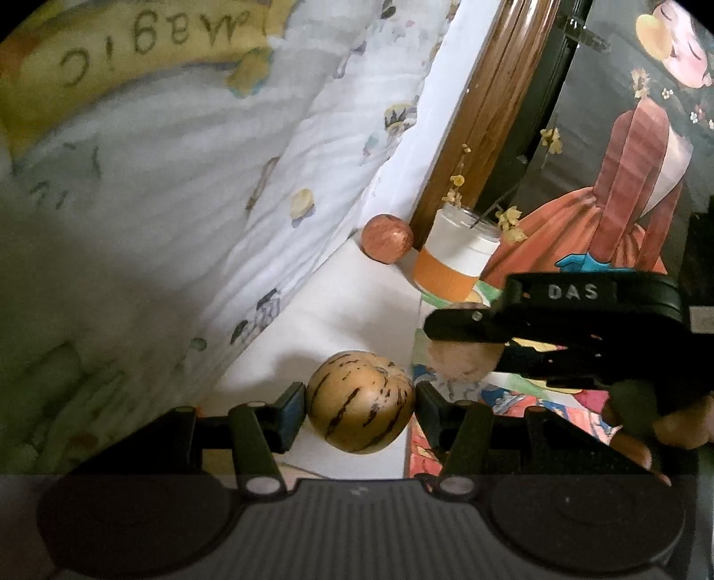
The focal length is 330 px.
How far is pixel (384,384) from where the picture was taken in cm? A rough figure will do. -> Approx. 13 cm
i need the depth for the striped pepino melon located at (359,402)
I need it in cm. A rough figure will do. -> Approx. 13 cm
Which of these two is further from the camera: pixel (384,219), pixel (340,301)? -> Pixel (384,219)
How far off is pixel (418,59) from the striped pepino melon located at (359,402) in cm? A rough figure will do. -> Approx. 20 cm
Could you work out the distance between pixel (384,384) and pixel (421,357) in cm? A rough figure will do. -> Approx. 15 cm
